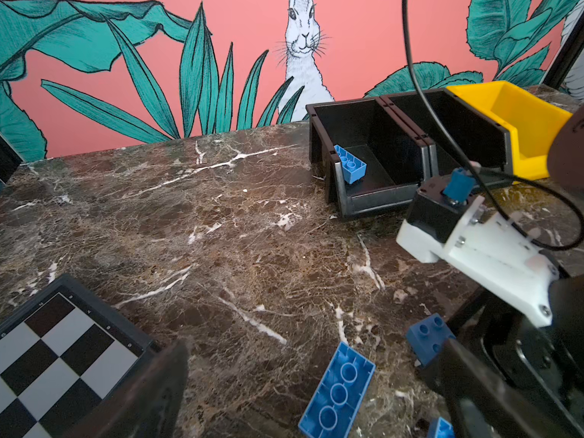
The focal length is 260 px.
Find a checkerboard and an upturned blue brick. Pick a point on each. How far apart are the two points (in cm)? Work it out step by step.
Checkerboard: at (43, 366), depth ≈ 19.1 cm
Upturned blue brick: at (337, 394), depth ≈ 19.5 cm
Gap across the image ≈ 22.2 cm
Depth gap = 19.5 - 19.1 = 0.4 cm
Total distance = √(gap across the image² + depth gap²) = √(22.2² + 0.4²) = 22.2 cm
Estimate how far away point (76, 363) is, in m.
0.19
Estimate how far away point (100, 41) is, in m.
0.39
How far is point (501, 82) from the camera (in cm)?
43.9
